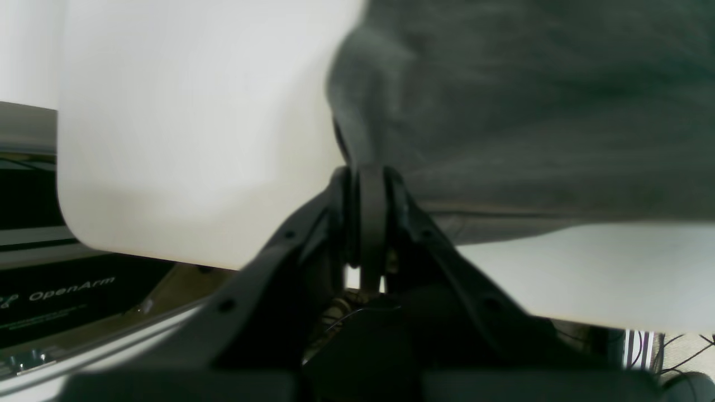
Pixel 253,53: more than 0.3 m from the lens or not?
no
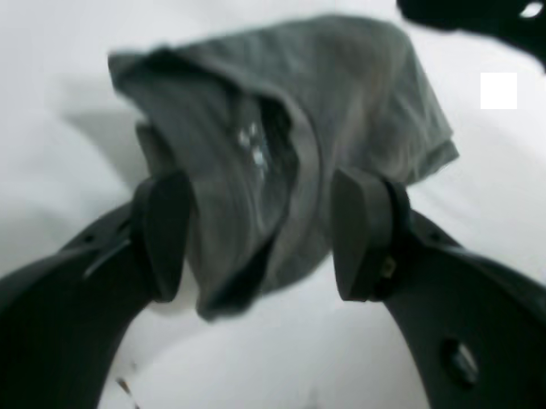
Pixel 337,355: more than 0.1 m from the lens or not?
yes
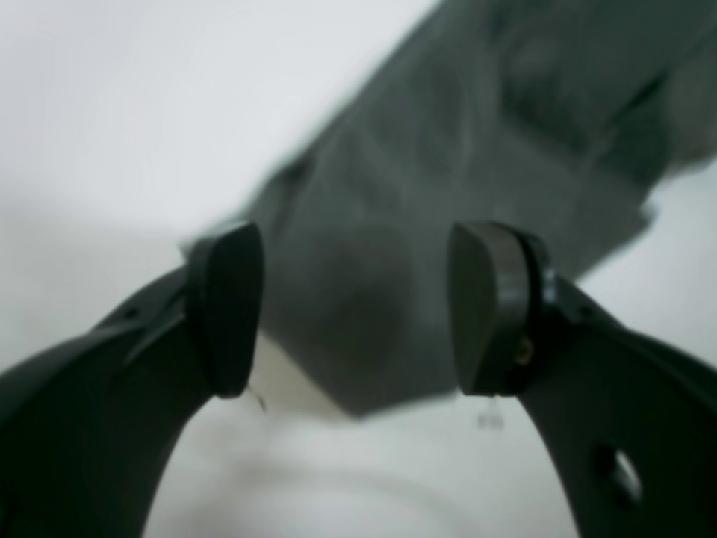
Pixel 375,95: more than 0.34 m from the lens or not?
no
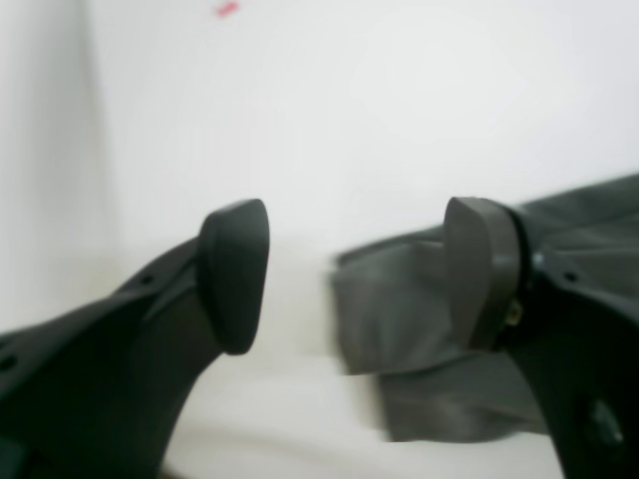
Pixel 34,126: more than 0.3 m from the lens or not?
yes
